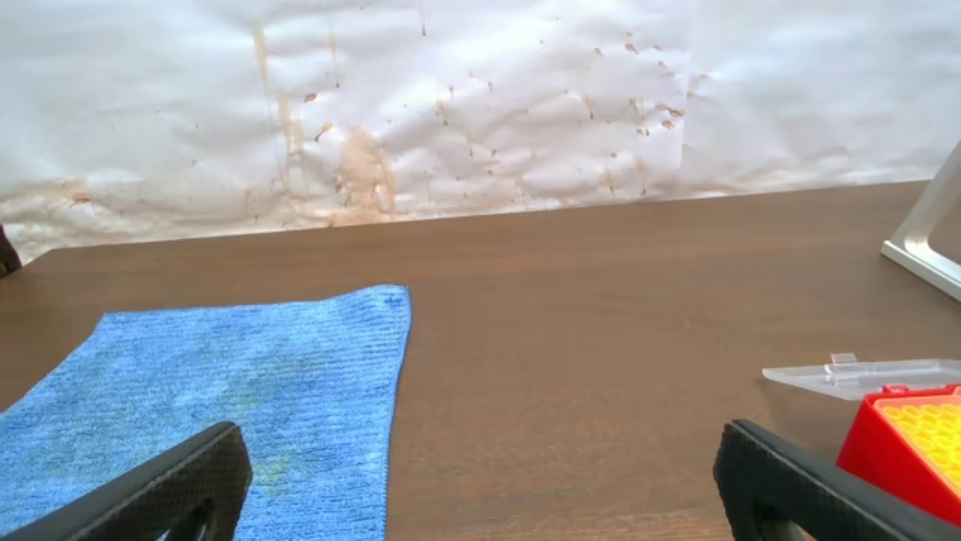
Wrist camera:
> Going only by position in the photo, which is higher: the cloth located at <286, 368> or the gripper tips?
The cloth located at <286, 368>.
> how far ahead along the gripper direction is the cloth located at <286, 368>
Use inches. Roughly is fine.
9in.
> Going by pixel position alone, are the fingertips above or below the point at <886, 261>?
Below.
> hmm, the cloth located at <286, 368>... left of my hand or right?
Left.
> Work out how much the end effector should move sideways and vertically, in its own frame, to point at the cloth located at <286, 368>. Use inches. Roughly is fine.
6in to the left, then 6in down.
